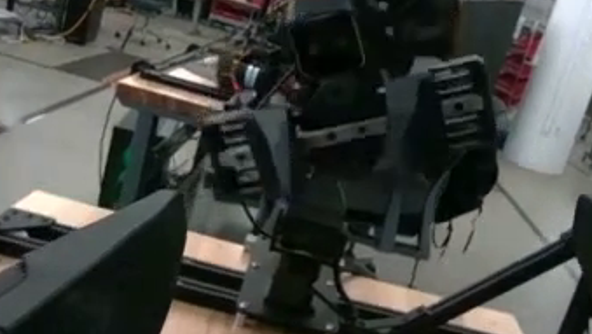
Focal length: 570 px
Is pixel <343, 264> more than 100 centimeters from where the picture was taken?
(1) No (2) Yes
1
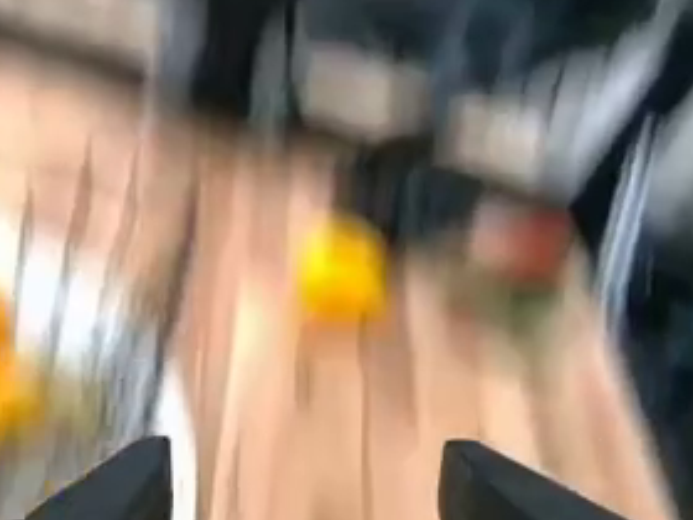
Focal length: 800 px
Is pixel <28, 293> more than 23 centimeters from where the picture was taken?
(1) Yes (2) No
1
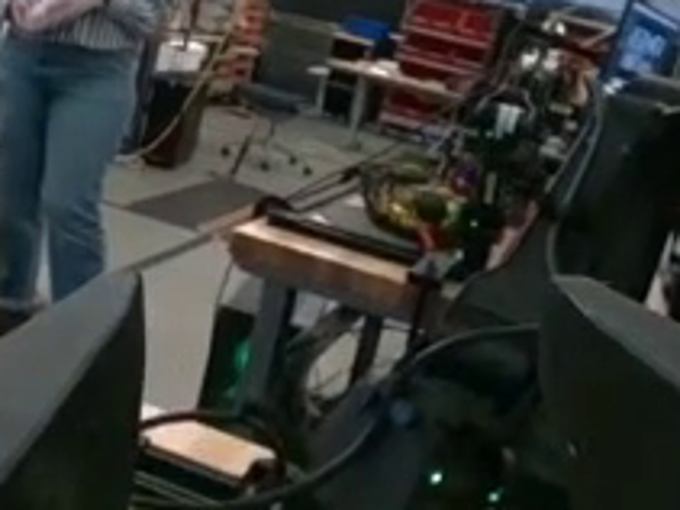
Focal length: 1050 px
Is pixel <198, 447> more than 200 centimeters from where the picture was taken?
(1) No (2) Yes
1
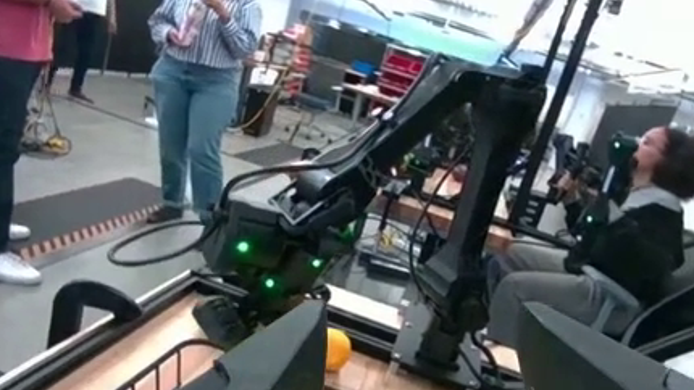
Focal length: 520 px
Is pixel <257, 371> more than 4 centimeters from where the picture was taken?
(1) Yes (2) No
1
